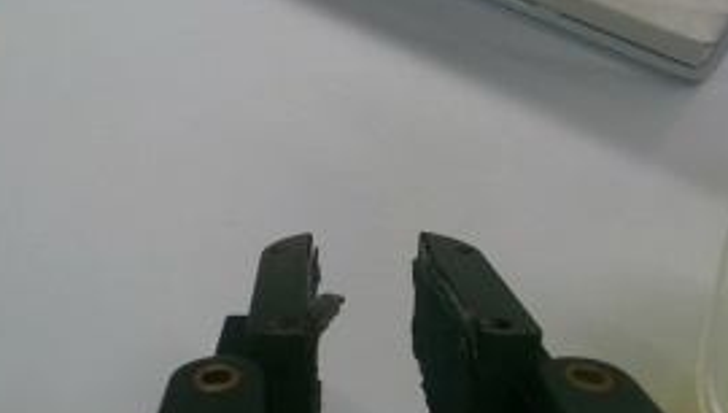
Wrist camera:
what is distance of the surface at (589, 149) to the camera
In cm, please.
Estimated at 20.2 cm.
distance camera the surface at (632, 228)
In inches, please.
Roughly 7.3 in.
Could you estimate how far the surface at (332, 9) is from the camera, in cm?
Around 24.2 cm.
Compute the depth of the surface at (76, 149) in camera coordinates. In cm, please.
Roughly 20.6 cm.
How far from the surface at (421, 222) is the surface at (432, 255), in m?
Looks like 0.091 m.
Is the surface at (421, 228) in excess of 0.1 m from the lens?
Yep
